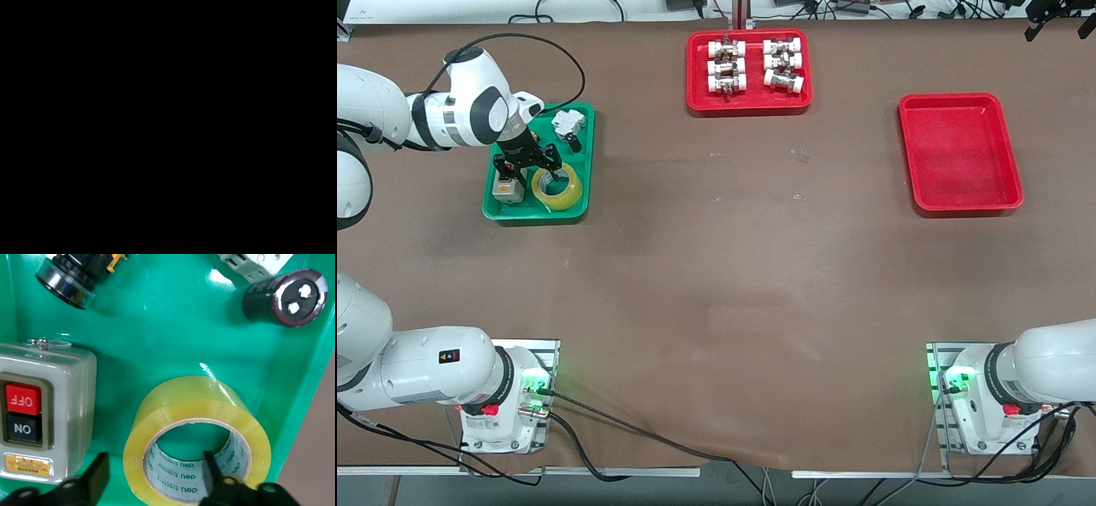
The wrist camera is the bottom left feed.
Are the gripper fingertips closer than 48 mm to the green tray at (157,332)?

no

